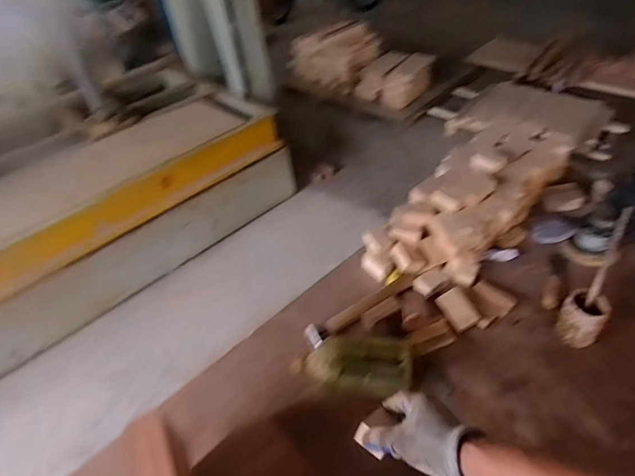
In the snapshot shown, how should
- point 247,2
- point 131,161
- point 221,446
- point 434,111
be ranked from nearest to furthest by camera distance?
point 221,446, point 247,2, point 131,161, point 434,111

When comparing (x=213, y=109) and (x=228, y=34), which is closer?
(x=228, y=34)

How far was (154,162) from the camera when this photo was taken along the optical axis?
223.1 centimetres

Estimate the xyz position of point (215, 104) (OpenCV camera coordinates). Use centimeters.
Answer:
(-52.1, -68.5, 218.7)

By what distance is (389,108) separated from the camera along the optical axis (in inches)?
107.51

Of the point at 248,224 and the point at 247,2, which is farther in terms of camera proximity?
the point at 248,224

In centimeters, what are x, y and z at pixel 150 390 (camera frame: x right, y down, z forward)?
(-64.5, 58.9, 165.4)

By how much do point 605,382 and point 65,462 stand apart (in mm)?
1606

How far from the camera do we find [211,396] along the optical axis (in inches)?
30.72

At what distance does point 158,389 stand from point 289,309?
3.516 ft

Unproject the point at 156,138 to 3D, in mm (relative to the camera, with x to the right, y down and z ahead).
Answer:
(-824, -512, 2192)

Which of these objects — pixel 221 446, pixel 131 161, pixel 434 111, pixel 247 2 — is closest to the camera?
pixel 221 446

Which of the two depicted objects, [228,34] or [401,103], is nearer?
[228,34]

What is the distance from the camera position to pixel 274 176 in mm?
2202

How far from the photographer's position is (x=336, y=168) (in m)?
2.476

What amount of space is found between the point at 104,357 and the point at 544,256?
1.608 m

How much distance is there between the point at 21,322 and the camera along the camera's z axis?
168.5 centimetres

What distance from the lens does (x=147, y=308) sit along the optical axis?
73.32 inches

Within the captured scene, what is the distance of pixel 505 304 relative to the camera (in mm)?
839

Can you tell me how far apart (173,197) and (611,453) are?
180.8cm

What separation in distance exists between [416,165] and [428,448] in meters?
2.514

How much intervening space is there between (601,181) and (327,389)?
0.832 meters

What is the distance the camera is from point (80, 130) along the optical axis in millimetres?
2032
